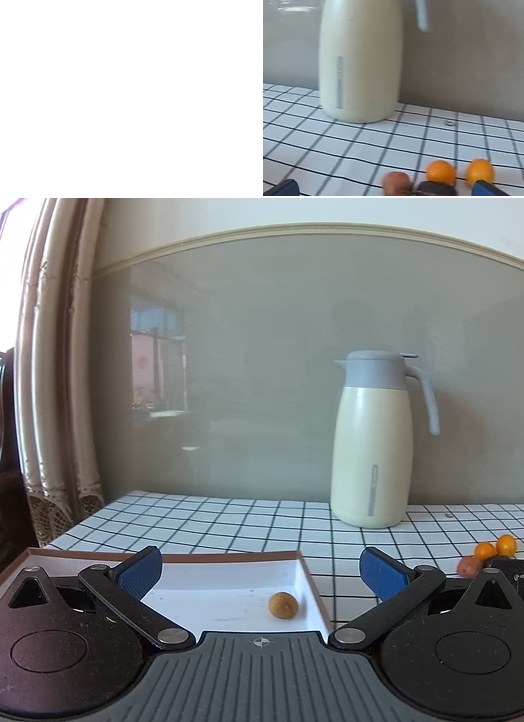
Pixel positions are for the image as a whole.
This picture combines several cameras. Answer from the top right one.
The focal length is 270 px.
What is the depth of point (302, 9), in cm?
50.1
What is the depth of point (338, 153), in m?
0.34
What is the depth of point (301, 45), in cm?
53.1
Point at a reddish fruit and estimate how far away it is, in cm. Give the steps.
Location: (396, 186)
Endpoints: (381, 186), (413, 190)
Span in the image = sqrt((413 - 381)^2 + (190 - 186)^2) = 32 px
Real span ≈ 3.2 cm
Distance = focal length * real span / span in the image = 270 * 3.2 / 32 = 27.0 cm
